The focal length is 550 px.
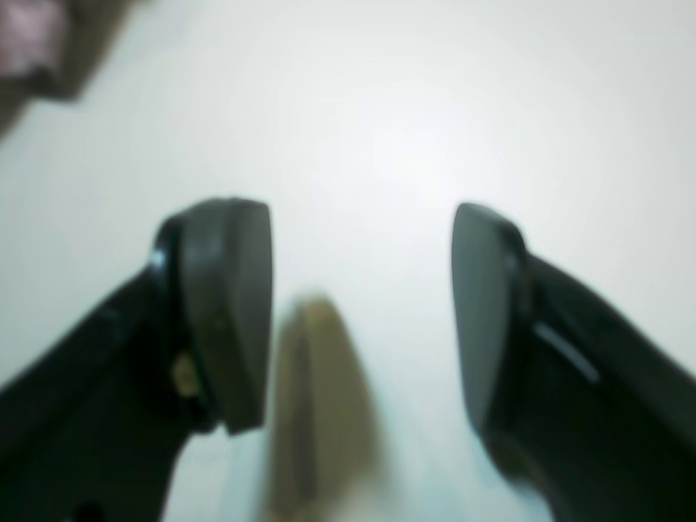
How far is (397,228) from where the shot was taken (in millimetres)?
135

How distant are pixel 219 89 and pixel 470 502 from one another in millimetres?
129

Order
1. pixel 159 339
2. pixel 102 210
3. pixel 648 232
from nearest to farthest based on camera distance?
1. pixel 159 339
2. pixel 648 232
3. pixel 102 210

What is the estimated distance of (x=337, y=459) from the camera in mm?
122

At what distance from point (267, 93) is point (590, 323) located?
0.115m

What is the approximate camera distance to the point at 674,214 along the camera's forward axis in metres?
0.117

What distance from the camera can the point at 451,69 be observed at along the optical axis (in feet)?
0.472

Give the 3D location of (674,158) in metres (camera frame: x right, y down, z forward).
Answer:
(0.072, -0.023, 0.121)

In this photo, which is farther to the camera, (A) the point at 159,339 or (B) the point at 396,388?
(B) the point at 396,388

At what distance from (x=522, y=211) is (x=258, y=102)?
8.0 cm

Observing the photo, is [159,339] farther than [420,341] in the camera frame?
No

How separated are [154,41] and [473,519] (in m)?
0.164

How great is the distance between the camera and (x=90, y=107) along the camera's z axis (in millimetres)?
177

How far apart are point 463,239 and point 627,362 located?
41 millimetres

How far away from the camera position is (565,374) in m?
0.075

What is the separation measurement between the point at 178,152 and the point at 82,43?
6.1 cm

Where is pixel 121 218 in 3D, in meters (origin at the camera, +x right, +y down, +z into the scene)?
(-0.065, -0.012, 0.160)

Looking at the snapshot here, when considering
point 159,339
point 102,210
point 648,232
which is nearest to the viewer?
point 159,339

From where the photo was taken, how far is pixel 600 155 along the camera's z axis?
126 mm

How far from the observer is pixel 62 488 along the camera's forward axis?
2.48 inches

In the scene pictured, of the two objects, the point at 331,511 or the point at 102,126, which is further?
the point at 102,126

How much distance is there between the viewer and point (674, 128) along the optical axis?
123mm

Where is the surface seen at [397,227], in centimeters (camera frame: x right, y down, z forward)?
(1.2, -0.8, 13.5)
